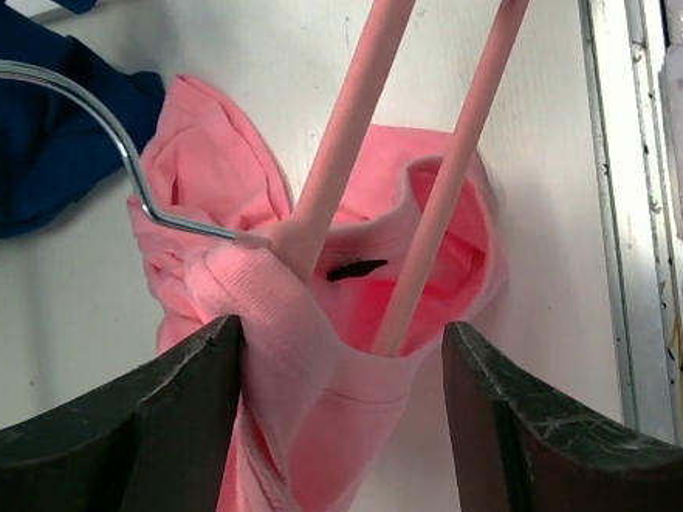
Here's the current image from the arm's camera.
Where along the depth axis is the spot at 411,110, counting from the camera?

41.6 cm

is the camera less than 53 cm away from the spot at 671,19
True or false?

True

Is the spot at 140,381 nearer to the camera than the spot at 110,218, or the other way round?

The spot at 140,381

